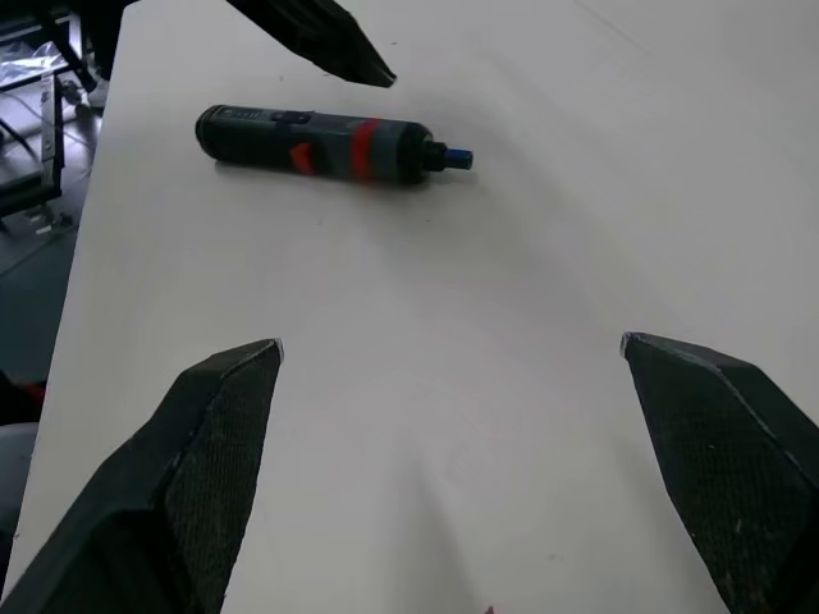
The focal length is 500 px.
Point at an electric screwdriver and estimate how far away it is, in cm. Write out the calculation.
Pixel: (302, 141)
Opposite edges: (330, 176), (337, 115)
Apparent span = sqrt((337 - 330)^2 + (176 - 115)^2) = 61 px
Actual span ≈ 3.3 cm
Distance = focal length * actual span / apparent span = 500 * 3.3 / 61 = 27.0 cm
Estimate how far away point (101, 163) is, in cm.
34.9
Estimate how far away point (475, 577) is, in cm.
15.3
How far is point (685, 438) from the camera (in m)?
0.080
